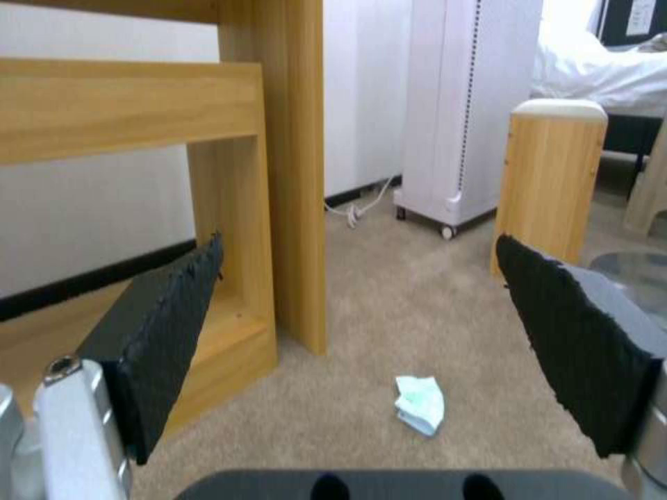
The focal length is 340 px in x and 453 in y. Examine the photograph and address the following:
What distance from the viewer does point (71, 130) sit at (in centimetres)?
45.3

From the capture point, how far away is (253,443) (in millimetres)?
646

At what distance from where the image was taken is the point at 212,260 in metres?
0.110

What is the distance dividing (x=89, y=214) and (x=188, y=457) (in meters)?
0.723

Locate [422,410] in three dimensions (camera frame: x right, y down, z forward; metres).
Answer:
(0.176, 0.242, 0.671)

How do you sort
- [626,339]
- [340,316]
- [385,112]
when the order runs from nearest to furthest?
[626,339] < [340,316] < [385,112]

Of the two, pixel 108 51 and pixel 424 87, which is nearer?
pixel 108 51

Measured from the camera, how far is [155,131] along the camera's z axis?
522 millimetres

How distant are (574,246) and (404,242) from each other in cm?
58.1

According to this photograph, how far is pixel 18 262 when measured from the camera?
93.5cm

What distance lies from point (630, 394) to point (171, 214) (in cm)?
128.4

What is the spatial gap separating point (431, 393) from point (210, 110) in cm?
59.6

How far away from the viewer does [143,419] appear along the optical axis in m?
0.073

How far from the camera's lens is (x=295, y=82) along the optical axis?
0.677 metres

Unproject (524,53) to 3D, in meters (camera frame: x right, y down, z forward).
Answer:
(0.790, -0.611, 1.385)

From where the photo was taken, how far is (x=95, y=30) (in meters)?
0.954

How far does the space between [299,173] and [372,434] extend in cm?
42.7

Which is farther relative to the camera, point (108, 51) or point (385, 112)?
point (385, 112)

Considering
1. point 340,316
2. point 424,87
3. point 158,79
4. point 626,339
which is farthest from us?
point 424,87

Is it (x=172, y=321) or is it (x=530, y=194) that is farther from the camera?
(x=530, y=194)

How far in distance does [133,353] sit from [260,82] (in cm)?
60.3

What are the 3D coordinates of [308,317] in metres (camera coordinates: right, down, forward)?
(-0.063, 0.122, 0.813)

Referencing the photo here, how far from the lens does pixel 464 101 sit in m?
1.220
